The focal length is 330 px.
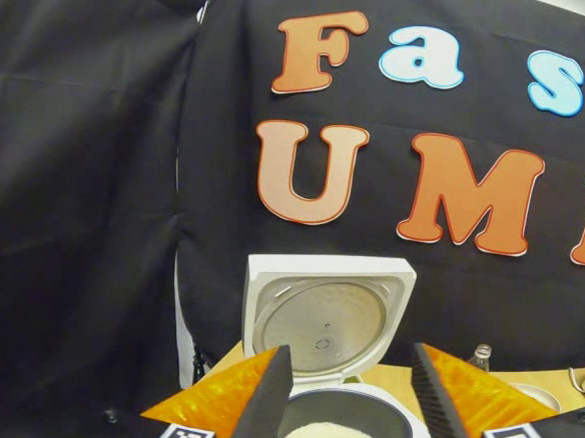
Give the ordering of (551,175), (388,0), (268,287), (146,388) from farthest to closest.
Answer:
(146,388) → (388,0) → (551,175) → (268,287)

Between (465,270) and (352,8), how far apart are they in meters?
0.93

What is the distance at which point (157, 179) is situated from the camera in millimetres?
919

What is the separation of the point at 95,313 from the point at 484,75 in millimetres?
1257

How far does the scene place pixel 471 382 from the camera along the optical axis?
0.09m

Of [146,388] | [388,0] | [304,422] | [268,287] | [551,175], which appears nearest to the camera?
[268,287]

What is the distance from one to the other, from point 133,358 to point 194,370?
348 mm

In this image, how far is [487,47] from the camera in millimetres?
643

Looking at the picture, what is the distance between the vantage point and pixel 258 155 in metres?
0.93

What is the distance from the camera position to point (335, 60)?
2.606ft

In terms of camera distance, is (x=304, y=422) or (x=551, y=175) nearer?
(x=304, y=422)

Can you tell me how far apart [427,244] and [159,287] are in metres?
0.82

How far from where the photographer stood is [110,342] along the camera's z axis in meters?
0.74

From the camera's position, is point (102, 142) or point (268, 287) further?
point (102, 142)

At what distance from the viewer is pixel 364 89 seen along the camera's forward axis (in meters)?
0.78

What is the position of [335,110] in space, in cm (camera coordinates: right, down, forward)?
(10.6, -33.2, 80.9)

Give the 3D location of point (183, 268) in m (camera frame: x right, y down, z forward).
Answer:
(-0.373, 0.187, 1.034)

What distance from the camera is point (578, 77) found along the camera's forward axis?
0.55 metres

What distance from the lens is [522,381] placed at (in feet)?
1.89

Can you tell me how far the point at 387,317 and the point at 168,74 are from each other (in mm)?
957

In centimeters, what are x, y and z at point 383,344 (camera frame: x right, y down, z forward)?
(13.6, 22.7, 45.6)

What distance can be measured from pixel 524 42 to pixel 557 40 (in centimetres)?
13.1
